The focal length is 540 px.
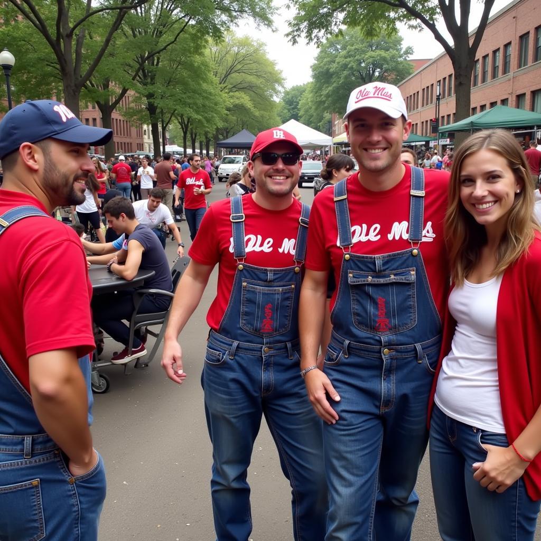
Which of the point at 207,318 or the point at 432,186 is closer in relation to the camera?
the point at 432,186

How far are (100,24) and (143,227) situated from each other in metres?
16.7

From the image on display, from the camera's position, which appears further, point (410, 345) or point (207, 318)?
point (207, 318)

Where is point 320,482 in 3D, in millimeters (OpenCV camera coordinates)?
(223, 937, 2375)

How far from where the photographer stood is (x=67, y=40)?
15.0 m

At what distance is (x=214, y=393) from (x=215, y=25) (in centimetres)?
1999

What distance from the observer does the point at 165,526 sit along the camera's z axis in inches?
115

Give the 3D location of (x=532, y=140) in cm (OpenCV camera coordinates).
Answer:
(827, -409, 1695)

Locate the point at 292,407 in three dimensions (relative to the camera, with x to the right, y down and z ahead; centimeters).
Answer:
(10, 61, 241)

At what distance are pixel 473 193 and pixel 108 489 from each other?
2.75 metres

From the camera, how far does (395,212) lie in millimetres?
2098

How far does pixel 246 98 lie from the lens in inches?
2053

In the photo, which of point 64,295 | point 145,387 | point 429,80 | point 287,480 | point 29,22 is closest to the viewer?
point 64,295

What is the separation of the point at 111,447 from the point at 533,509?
2873 millimetres

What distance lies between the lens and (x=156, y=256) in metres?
4.96

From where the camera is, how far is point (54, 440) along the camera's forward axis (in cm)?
156

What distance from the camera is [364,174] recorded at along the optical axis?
214 cm

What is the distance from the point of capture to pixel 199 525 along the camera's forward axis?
9.58 ft

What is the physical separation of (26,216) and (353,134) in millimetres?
1277

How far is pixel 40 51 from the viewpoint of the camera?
19406 mm

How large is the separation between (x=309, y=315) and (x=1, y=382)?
119cm

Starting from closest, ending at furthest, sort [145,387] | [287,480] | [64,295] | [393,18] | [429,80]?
1. [64,295]
2. [287,480]
3. [145,387]
4. [393,18]
5. [429,80]
